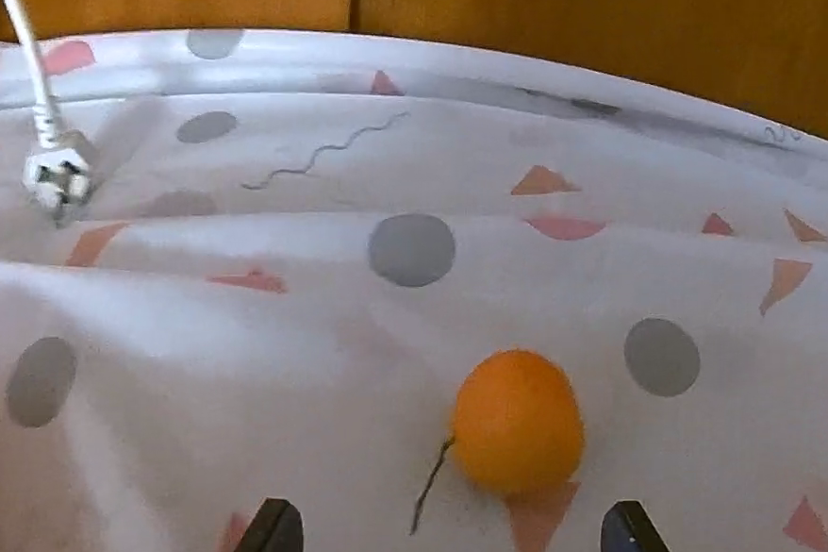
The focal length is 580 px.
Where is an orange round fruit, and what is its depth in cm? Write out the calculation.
Pixel: (516, 423)
Edge pixels: (496, 354), (531, 491)
Size in the image = sqrt((531 - 496)^2 + (491 - 354)^2) = 141 px
Real size: about 3.8 cm
Depth = focal length * real size / size in the image = 580 * 3.8 / 141 = 15.6 cm
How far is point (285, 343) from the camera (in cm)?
17.7
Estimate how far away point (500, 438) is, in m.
0.147
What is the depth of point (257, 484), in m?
0.152
